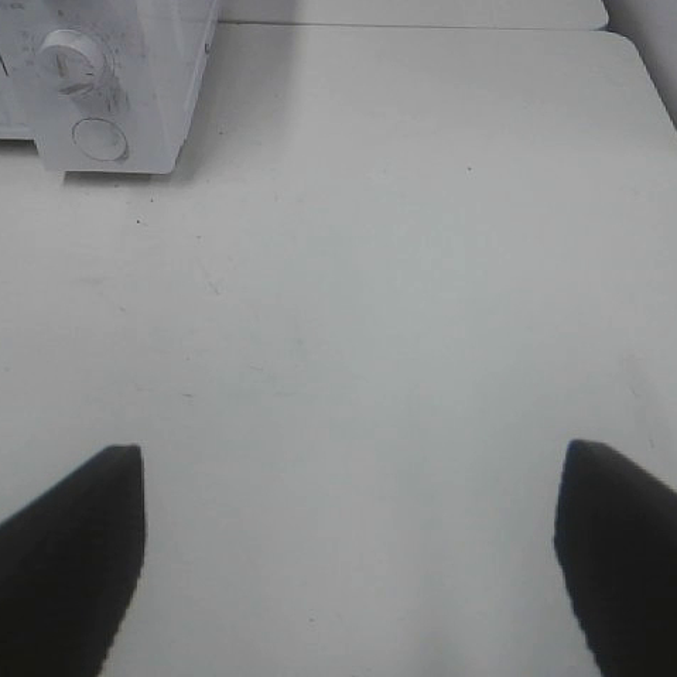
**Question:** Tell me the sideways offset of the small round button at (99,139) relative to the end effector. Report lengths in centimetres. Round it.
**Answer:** left by 17 centimetres

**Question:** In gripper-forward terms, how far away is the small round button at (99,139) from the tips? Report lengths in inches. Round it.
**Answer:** 16 inches

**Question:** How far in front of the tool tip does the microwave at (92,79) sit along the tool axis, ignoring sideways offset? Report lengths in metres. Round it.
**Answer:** 0.36 metres

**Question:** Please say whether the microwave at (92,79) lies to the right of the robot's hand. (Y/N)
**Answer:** N

